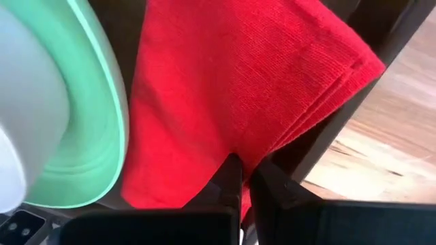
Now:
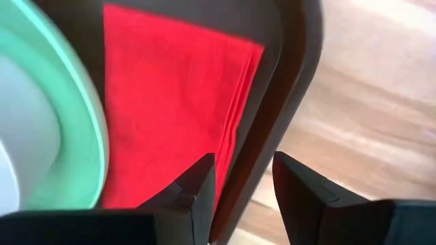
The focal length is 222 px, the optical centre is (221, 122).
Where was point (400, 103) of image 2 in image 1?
out of view
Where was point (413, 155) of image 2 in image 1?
out of view
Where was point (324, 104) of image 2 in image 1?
[422, 54]
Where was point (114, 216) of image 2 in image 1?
on the gripper
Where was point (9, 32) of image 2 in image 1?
out of view
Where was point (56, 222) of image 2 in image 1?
on the gripper
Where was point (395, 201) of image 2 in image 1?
on the gripper
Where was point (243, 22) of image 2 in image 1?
out of view
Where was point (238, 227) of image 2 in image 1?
hidden
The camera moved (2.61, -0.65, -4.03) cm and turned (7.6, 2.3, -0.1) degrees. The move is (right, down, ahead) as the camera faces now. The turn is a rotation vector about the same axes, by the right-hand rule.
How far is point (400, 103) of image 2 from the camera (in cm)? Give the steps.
Same point in image 1: out of view, so can't triangulate
Depth by eye ≈ 15.8 cm
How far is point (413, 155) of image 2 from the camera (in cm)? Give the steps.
Same point in image 1: out of view, so can't triangulate
Depth by eye ≈ 17.2 cm
